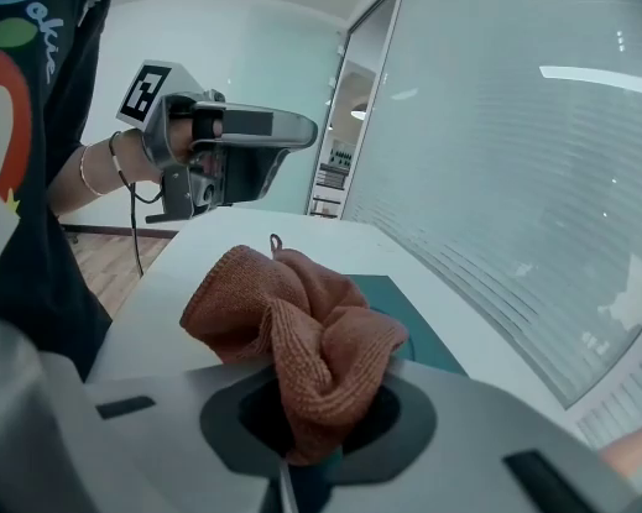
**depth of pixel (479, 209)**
About 35.2 centimeters

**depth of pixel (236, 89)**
About 122.3 centimeters

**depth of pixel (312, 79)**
About 133.7 centimeters

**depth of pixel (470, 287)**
About 36.5 centimeters

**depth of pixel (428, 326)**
About 16.5 centimeters

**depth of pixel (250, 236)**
About 39.8 centimeters

